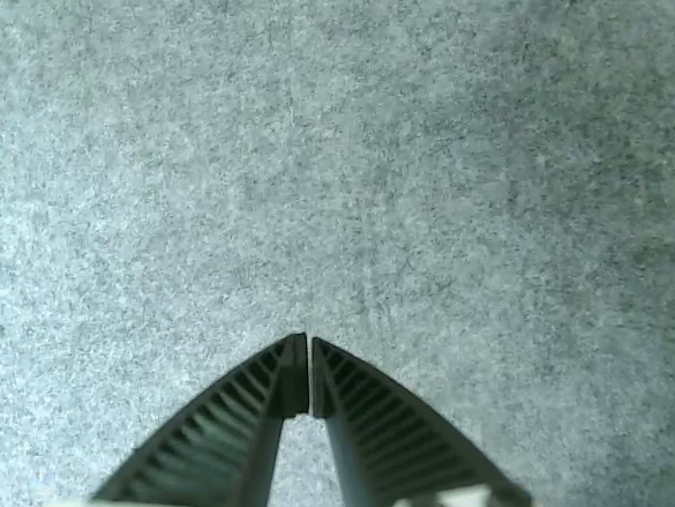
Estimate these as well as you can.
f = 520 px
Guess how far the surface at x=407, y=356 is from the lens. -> About 26.9 cm.
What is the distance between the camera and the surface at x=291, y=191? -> About 27.6 cm.
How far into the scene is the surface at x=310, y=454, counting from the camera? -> About 28.2 cm.
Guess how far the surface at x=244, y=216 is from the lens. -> About 28.2 cm.
